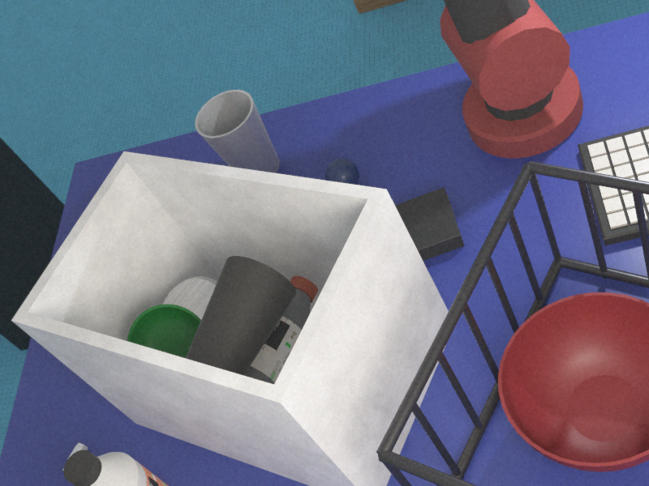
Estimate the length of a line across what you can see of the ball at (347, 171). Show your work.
True span ~ 3.7 cm
Edge pixels: (327, 168), (359, 173)
Span in the image = sqrt((359 - 327)**2 + (173 - 168)**2) = 32 px
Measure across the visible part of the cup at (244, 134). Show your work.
True span ~ 6.5 cm
Edge pixels: (213, 148), (264, 126)
Span in the image = sqrt((264 - 213)**2 + (148 - 126)**2) = 56 px
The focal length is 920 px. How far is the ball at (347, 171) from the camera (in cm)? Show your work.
Distance from the camera = focal length * true span / span in the image = 920 * 3.7 / 32 = 106.4 cm
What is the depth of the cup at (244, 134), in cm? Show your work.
Distance from the camera = focal length * true span / span in the image = 920 * 6.5 / 56 = 106.8 cm
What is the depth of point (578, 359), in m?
0.831
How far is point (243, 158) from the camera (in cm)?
109.0
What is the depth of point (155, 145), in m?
1.258
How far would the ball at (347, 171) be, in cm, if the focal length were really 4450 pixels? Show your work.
Distance from the camera = focal length * true span / span in the image = 4450 * 3.7 / 32 = 514.5 cm
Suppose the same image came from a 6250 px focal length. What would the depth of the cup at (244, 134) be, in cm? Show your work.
Distance from the camera = focal length * true span / span in the image = 6250 * 6.5 / 56 = 725.4 cm
